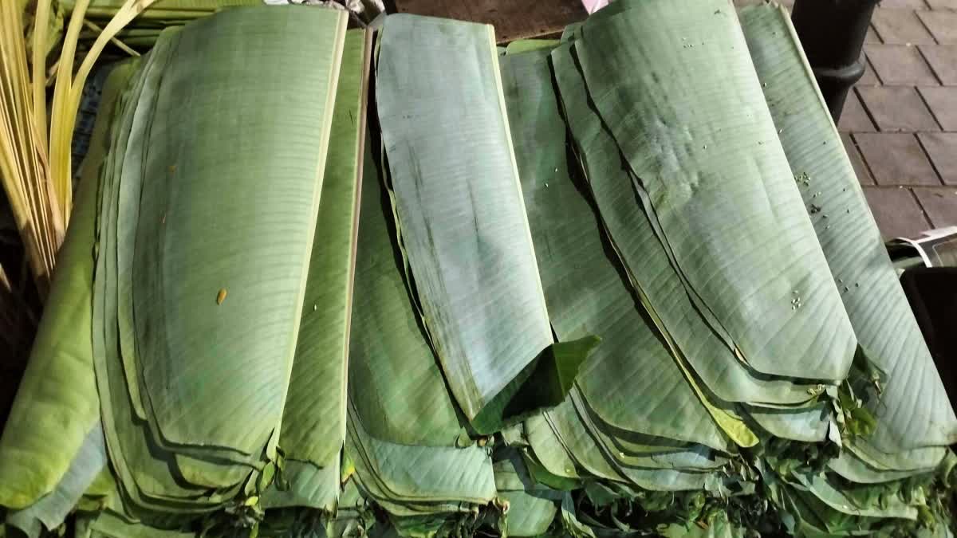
Figure out the length of the paver brick at <895, 159>. Reply in plain English. It's about 0.6 ft long.
I'm about to grab the paver brick at <895, 159>. How wide is it? Reply in plain English. Close to 0.4 ft.
